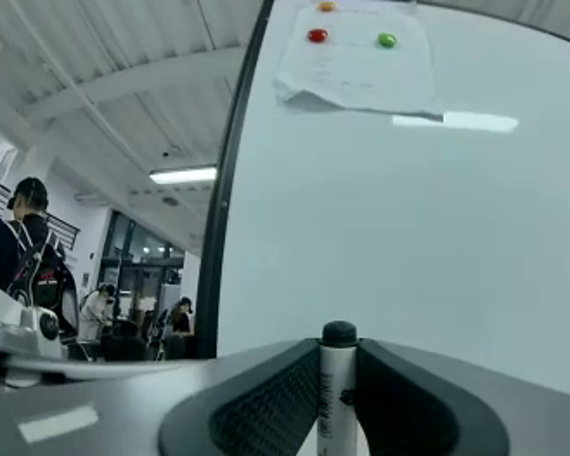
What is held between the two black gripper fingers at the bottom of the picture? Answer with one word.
Marker
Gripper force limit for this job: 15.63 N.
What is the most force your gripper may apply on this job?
15.63 N
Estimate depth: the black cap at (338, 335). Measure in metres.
0.102
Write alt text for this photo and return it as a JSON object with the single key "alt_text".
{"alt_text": "Wrist-camera view of a robot gripper in front of a large whiteboard, with people in an indoor space to the left."}
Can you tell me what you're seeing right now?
I see my gripper holding a capped marker in front of a whiteboard with a sheet of paper pinned up by coloured magnets, and several people in a room on the left.
